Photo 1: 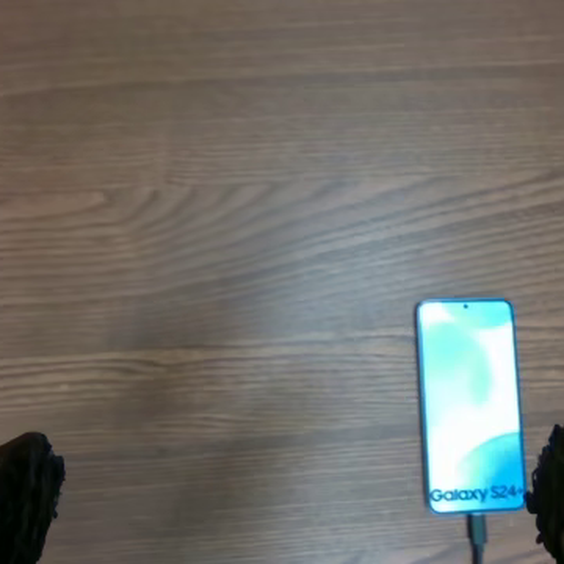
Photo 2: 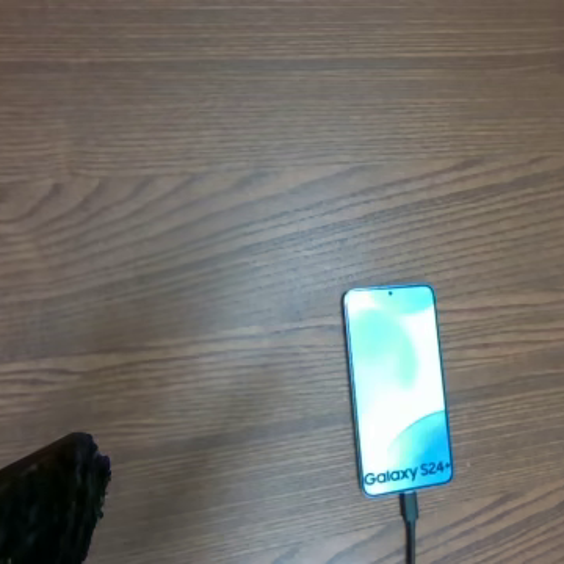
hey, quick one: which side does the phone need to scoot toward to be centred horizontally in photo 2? Left.
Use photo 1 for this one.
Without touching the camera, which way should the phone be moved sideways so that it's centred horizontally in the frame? Left.
